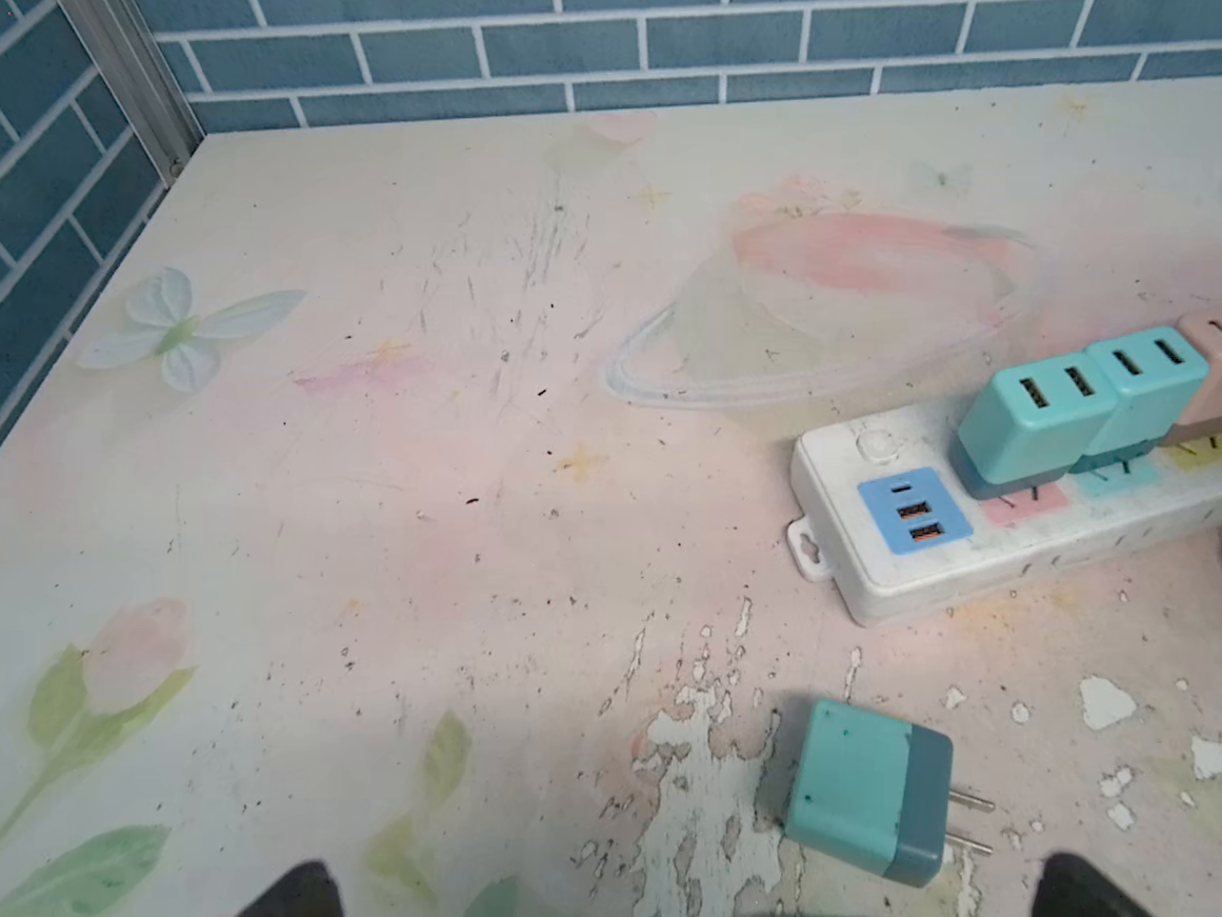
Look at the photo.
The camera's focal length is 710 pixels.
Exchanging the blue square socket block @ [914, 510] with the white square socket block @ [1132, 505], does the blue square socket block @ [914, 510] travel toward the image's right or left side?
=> right
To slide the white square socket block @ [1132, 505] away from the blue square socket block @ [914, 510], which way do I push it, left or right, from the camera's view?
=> right
